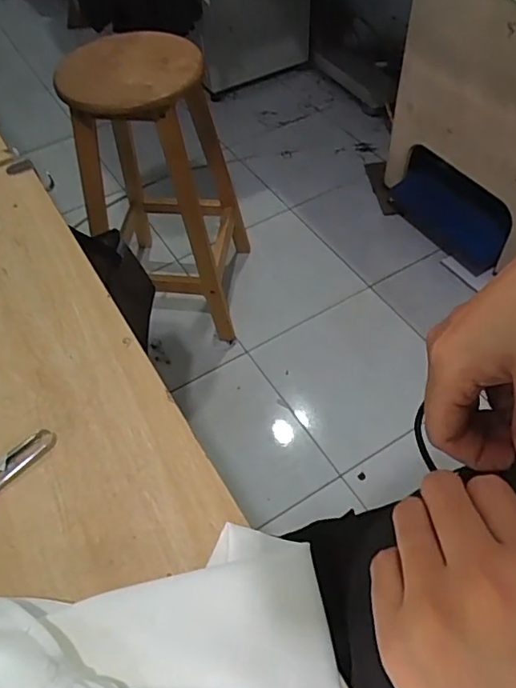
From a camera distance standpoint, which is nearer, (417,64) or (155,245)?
(417,64)

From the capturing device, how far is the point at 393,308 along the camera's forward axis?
1.45 metres

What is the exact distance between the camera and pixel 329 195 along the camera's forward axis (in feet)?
5.53

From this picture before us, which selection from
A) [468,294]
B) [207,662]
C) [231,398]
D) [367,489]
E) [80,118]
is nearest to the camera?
[207,662]

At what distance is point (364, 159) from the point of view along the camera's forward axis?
69.24 inches

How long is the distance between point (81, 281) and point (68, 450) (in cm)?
16.5

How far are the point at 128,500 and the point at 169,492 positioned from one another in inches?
1.10

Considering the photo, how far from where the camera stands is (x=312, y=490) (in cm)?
119.1

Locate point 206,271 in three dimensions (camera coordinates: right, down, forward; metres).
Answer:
(-0.120, -0.168, 1.262)

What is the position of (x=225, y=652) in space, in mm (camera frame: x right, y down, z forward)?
(-18, 169, 300)

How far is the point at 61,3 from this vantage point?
2.14 m

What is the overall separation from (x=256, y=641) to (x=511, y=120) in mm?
1191

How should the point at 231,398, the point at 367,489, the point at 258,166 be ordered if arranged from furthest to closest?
the point at 258,166 > the point at 231,398 > the point at 367,489

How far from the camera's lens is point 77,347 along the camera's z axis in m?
0.45

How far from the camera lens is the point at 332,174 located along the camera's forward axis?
1.73 meters

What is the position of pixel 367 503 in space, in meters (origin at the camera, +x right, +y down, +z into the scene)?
(0.227, 0.331, 1.135)

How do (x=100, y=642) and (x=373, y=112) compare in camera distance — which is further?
(x=373, y=112)

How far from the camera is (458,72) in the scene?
120.4cm

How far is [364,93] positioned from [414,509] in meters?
1.84

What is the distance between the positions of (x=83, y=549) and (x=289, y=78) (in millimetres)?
1909

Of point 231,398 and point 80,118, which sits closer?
point 80,118

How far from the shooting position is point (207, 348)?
1.40m

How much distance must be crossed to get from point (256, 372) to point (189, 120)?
1.957 feet
